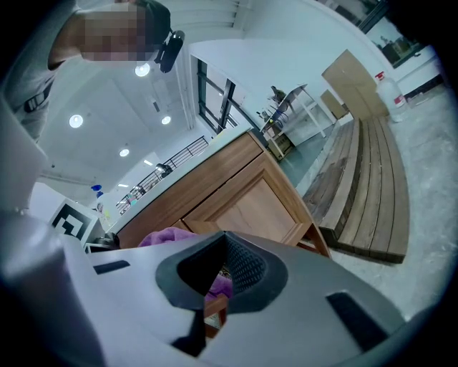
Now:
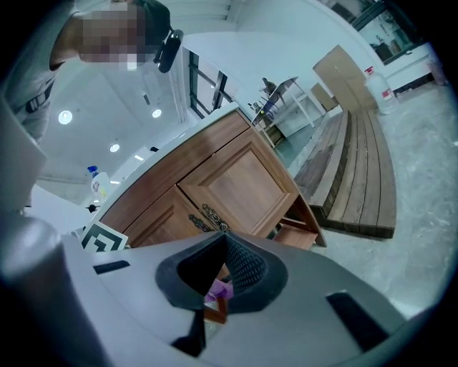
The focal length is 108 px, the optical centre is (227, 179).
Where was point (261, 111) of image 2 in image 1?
[270, 120]
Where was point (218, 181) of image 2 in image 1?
[227, 215]
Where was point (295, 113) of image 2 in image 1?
[304, 121]
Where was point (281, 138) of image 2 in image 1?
[290, 147]
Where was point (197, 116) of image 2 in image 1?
[206, 123]
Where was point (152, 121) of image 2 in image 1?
[162, 127]
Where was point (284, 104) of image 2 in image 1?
[293, 112]
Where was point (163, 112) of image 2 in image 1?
[172, 119]
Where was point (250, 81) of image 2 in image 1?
[258, 88]
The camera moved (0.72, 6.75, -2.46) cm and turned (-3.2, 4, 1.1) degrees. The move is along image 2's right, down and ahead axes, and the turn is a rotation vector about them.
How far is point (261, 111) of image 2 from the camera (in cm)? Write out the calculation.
Same point in image 1: (270, 120)
Lens distortion: too large to triangulate
Depth ≈ 165.7 cm
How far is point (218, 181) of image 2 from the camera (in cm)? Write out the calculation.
Same point in image 1: (227, 215)
Lens distortion: small
Without the rotation = (227, 215) rotated by (3.2, -4, -1.1) degrees = (220, 209)
Parallax in y = 209 - 181 = 28 px
Pixels from centre = 209 - 179 = 30 px
Depth = (focal length · move down - pixels from centre · move ahead) / parallax = (108 · 6.75 - 30 · (-2.46)) / 28 = (729 - (-73.8)) / 28 = 802.8 / 28 = 28.7 cm
